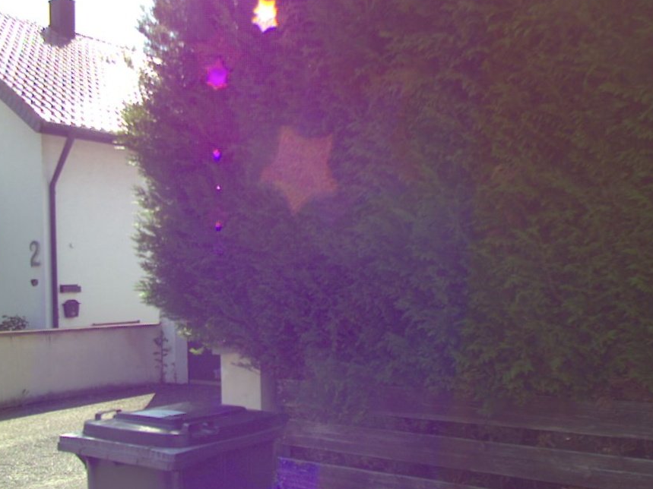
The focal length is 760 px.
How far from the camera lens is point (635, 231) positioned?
116 inches

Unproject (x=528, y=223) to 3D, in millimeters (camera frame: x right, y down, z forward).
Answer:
(766, -72, 3108)

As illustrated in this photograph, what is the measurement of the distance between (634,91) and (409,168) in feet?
2.75

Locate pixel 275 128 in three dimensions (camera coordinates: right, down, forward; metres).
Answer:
(-0.25, -0.52, 3.61)

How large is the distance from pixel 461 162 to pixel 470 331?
68 cm

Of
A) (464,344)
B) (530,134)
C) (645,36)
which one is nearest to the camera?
(645,36)

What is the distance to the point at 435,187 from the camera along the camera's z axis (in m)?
3.33

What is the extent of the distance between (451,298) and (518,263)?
1.14 feet

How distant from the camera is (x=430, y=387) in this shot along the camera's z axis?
3.45 m

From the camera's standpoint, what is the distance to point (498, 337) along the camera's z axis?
3209 millimetres

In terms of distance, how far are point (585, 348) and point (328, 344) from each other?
43.8 inches

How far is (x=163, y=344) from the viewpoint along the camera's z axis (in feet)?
37.2

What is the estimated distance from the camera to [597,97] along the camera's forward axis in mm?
2902

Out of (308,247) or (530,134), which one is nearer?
(530,134)

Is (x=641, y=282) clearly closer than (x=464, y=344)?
Yes

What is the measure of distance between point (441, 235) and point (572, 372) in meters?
0.71

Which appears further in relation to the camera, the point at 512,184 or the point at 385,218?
the point at 385,218

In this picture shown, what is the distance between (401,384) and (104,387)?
25.9 ft

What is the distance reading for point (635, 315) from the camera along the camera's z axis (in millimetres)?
2977

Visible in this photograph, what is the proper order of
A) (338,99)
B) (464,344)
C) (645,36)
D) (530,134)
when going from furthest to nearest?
1. (338,99)
2. (464,344)
3. (530,134)
4. (645,36)

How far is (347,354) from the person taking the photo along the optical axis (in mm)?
3547

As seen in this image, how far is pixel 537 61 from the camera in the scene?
9.90 ft

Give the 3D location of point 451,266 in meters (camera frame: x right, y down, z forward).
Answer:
(0.51, 0.09, 3.31)
